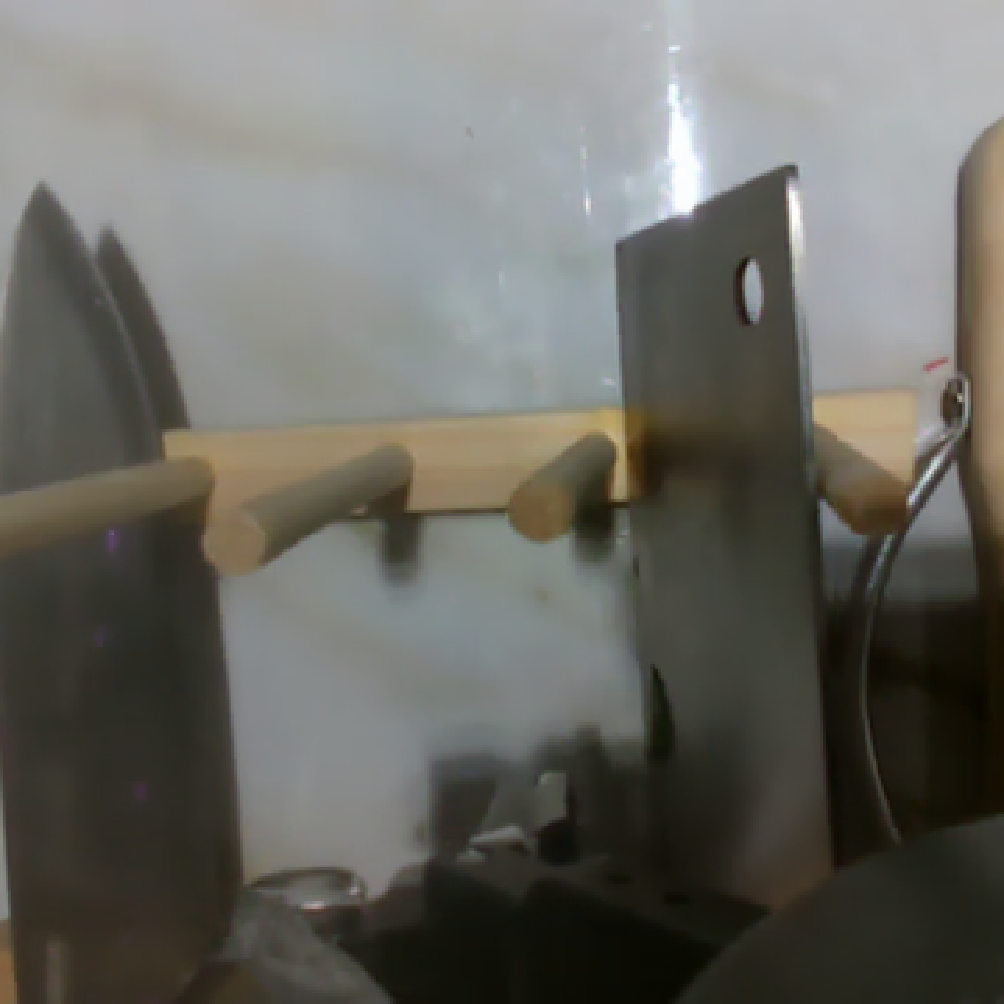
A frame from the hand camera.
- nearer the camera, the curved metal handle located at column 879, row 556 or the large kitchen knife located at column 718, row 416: the large kitchen knife
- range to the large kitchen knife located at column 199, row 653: 27.6 centimetres
